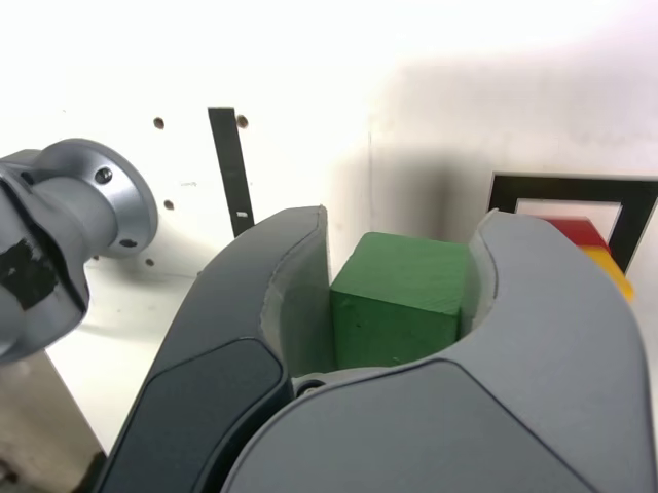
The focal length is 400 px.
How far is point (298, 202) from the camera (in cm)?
29.7
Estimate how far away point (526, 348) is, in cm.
6.3
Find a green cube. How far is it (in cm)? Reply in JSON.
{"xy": [396, 292], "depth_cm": 11.7}
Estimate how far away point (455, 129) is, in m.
0.25
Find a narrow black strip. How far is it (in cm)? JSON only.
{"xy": [222, 117], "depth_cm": 27.3}
